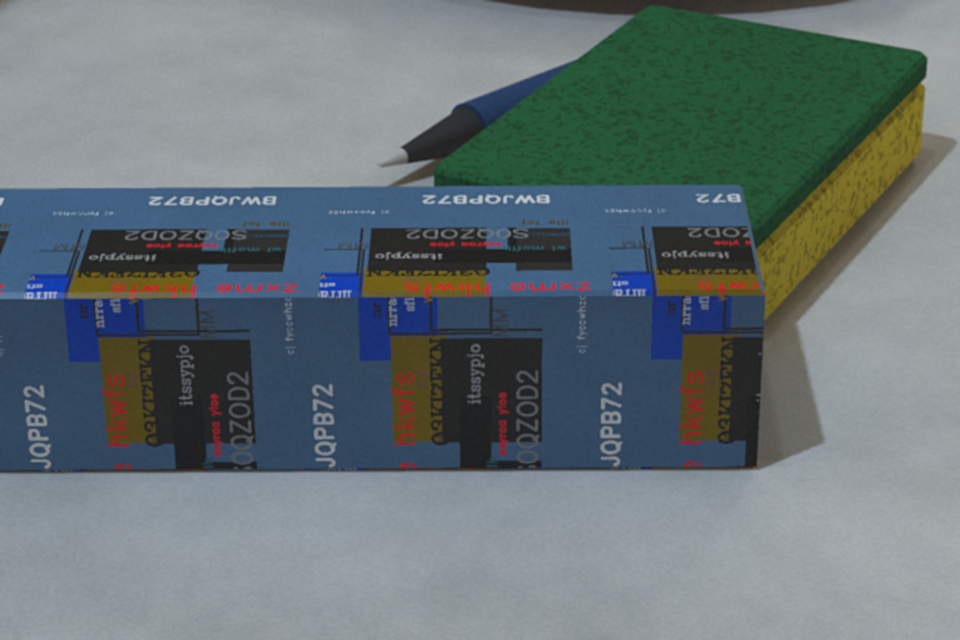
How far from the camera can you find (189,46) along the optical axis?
2.080 ft

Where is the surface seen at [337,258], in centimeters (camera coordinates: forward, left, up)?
(44.4, 2.5, 1.1)

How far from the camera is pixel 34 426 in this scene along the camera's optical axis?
0.445m

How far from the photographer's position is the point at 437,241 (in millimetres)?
450

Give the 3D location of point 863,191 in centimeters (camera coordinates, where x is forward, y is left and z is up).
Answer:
(53.5, -8.1, 2.7)

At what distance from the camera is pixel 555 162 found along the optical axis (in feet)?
1.661

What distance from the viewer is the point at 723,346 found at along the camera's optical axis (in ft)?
1.433

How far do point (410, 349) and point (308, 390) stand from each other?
20mm

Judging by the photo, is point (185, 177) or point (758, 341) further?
point (185, 177)

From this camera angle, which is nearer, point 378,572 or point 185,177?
point 378,572

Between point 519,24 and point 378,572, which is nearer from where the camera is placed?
point 378,572

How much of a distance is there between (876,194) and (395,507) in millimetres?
157

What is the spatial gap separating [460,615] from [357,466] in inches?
1.92

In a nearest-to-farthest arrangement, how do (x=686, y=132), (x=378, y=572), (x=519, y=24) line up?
(x=378, y=572) → (x=686, y=132) → (x=519, y=24)

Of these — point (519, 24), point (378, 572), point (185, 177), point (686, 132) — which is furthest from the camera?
point (519, 24)

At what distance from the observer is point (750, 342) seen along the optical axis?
1.432 feet

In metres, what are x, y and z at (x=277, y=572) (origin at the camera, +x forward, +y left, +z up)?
(0.420, 0.034, -0.042)

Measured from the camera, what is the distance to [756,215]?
1.586ft

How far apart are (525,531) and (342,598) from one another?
0.036 meters

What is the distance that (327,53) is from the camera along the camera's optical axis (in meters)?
0.629

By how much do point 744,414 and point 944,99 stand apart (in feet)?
0.599

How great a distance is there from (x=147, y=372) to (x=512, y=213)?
7.3 cm

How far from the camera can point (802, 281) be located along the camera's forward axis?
0.515m
